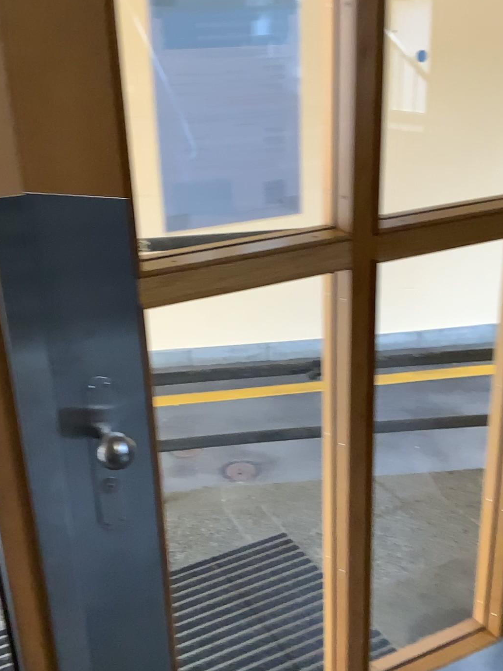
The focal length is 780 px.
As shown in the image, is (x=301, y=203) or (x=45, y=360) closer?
(x=45, y=360)

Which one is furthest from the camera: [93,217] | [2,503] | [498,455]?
[498,455]

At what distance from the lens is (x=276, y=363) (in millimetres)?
2570

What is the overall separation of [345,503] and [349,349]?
28 cm

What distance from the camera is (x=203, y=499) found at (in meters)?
2.75

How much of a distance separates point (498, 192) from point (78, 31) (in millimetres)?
743

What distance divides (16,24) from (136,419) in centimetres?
50

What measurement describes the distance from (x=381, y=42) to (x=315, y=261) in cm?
31

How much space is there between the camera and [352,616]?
140 centimetres

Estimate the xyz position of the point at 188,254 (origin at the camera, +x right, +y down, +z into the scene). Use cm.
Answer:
(-9, -11, 105)

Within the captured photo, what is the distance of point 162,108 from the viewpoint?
0.99 meters

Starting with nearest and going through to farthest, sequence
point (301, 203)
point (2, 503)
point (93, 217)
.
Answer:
point (93, 217)
point (2, 503)
point (301, 203)

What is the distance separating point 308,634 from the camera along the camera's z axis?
2061mm

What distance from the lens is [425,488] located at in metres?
2.72

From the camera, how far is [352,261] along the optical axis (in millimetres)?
1144

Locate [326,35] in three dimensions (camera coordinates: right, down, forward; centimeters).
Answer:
(10, -41, 107)

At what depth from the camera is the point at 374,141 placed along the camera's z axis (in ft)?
3.64

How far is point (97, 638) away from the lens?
1146mm

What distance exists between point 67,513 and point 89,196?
0.43 meters

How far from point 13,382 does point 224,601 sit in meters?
1.42

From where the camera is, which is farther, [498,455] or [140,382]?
[498,455]

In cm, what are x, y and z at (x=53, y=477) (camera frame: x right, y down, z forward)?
(-26, 19, 103)
